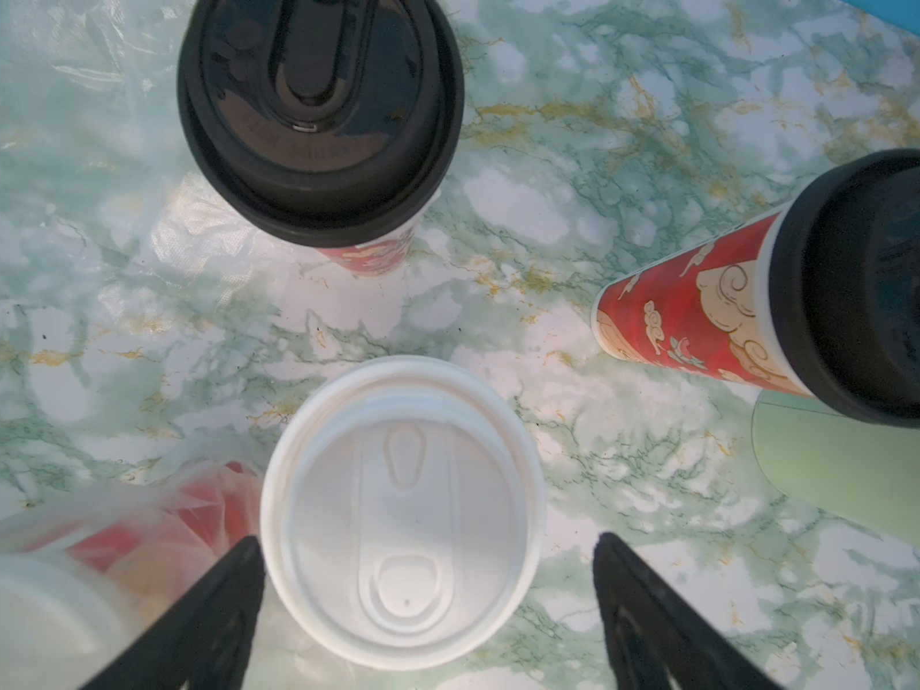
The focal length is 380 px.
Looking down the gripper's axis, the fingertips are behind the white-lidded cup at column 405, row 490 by 1.8 cm.
